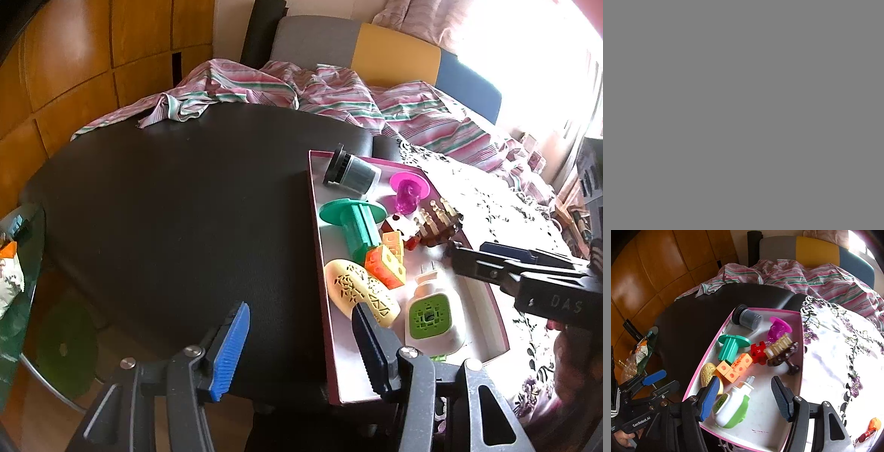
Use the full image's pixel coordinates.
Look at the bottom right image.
<question>I'd like the distance from the camera to the pink tray @ (707, 356). (Unit: millimetres)</question>
<answer>Maybe 213mm.</answer>
<question>Could you estimate how far the spot at (732, 294) is from the camera in millimetres?</question>
<answer>I'd say 435mm.</answer>
<question>distance camera the spot at (821, 293)
(Unit: millimetres)</question>
<answer>I'd estimate 405mm.</answer>
<question>In three-dimensional space, how far apart are the spot at (760, 429) and the pink tray @ (707, 356) in millimetres?</question>
<answer>About 176mm, straight-line.</answer>
